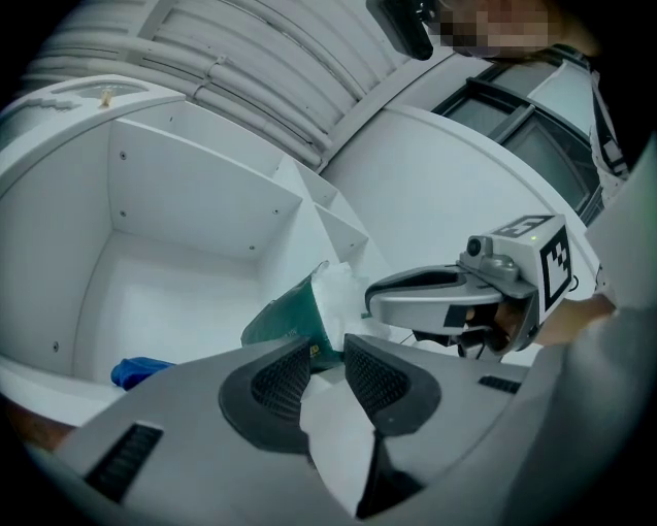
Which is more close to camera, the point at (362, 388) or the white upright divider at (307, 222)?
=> The point at (362, 388)
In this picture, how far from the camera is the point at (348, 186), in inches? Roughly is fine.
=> 44in
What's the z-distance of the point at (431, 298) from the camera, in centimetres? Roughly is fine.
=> 10cm
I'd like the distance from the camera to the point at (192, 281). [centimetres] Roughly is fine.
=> 27cm
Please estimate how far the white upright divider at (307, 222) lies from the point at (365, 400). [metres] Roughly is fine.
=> 0.28m
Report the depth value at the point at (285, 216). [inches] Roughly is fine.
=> 13in
